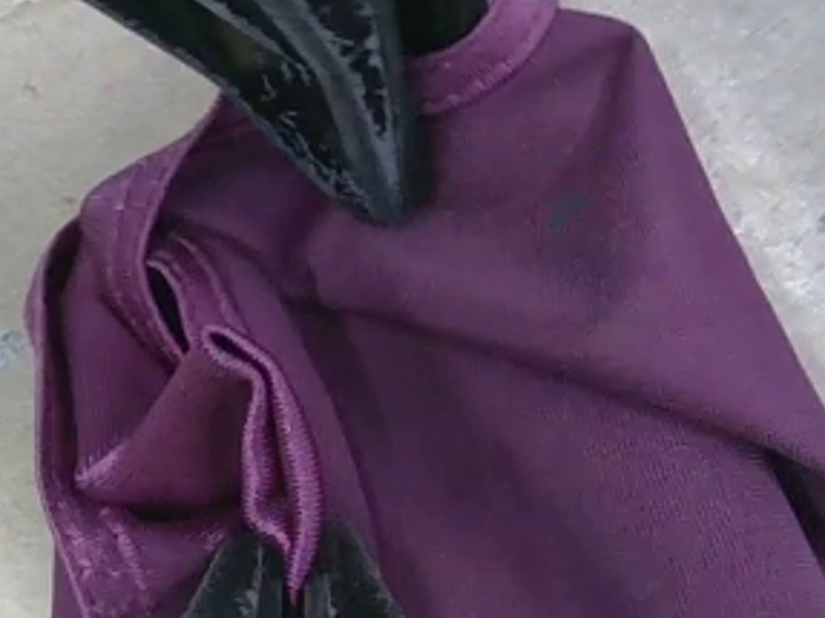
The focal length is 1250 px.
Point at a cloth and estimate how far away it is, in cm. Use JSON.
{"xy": [501, 383], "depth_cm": 15.1}
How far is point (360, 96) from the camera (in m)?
0.139
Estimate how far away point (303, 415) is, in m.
0.136
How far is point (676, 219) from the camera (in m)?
0.146
